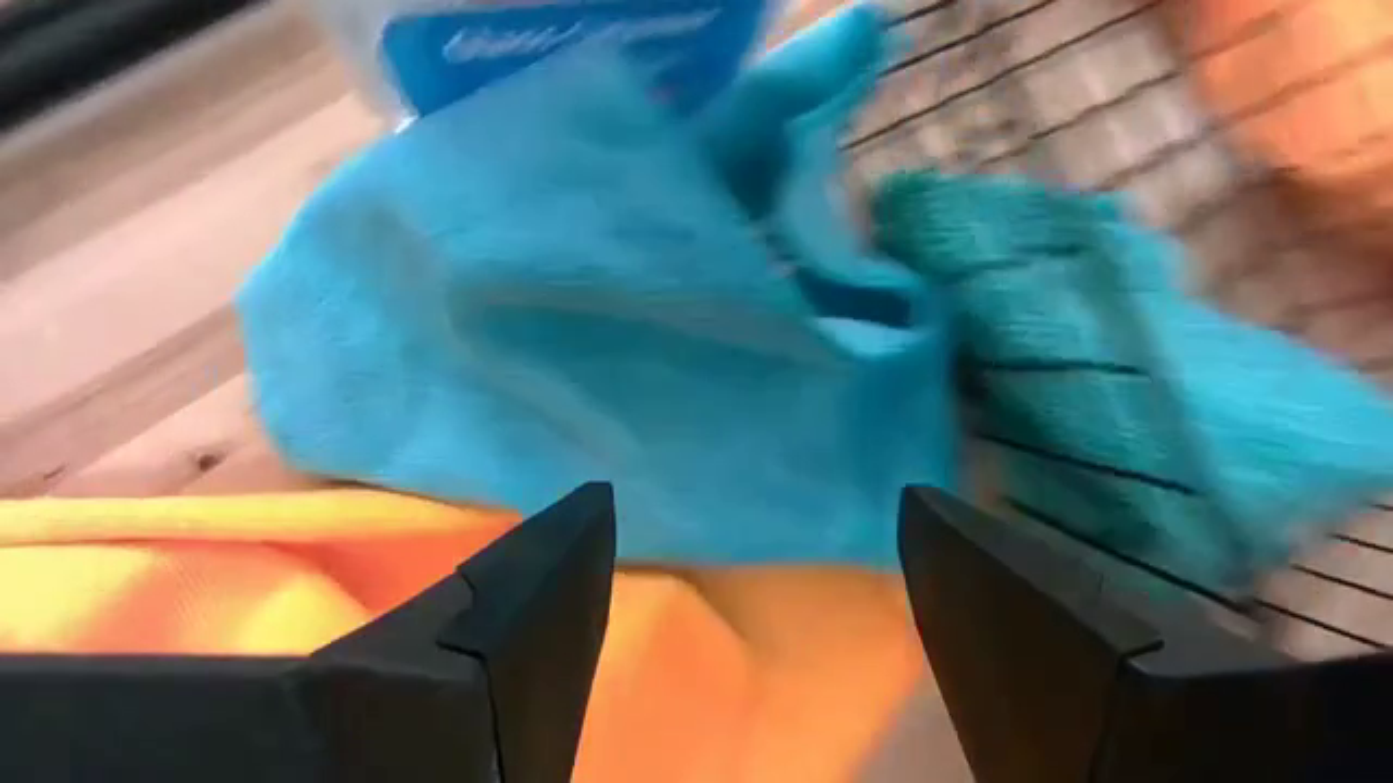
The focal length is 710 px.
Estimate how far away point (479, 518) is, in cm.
20.2
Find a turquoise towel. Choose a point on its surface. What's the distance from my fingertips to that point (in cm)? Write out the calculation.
Where the fingertips would meet: pixel (766, 520), depth ≈ 11.0 cm
Turquoise towel: pixel (534, 325), depth ≈ 17.0 cm
Ahead = object depth - fingertip depth = 17.0 - 11.0 = 6.0 cm
Right of the fingertips ≈ -5.0 cm
Down from the fingertips ≈ -3.7 cm
Total distance = sqrt(ahead^2 + right^2 + down^2) = sqrt(6.0^2 + (-5.0)^2 + (-3.7)^2) = 8.6 cm
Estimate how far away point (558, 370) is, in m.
0.176
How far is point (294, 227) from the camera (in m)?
0.189
